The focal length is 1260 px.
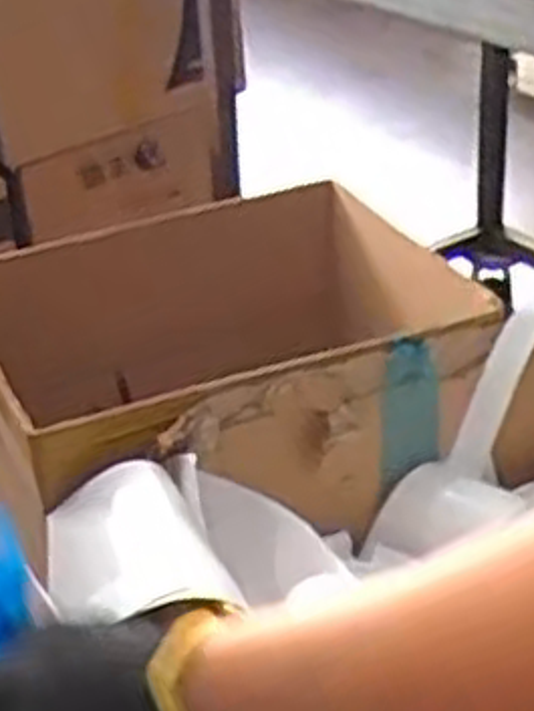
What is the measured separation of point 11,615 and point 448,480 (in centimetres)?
90.5

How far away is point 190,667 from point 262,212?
1263 millimetres

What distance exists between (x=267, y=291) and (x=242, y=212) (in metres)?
0.19

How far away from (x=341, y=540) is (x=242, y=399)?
0.20 meters

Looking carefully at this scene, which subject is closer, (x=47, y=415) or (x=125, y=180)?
(x=47, y=415)

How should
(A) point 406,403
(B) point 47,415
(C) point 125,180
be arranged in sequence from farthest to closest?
(C) point 125,180 → (B) point 47,415 → (A) point 406,403

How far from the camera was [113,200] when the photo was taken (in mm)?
2231

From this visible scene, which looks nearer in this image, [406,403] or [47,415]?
[406,403]

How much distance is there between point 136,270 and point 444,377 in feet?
1.53

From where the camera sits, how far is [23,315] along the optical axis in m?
1.55

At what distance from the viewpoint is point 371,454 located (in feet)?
4.29

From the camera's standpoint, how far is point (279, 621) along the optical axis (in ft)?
1.49

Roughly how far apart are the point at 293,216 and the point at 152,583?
75.9cm

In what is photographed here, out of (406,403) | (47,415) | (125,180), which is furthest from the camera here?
(125,180)

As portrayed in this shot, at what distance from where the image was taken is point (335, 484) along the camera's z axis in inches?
50.93

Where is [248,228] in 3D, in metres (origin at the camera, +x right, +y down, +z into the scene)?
(-0.025, -0.164, 1.662)

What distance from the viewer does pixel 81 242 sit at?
1.54 m

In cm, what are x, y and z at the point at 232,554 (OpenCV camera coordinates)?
(-3.4, 19.8, 123.6)

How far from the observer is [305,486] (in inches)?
50.54

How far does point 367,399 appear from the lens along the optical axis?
129.6 cm

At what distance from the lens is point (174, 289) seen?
167.5 centimetres

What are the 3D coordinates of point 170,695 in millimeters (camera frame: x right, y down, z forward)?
(-35, 124, 447)
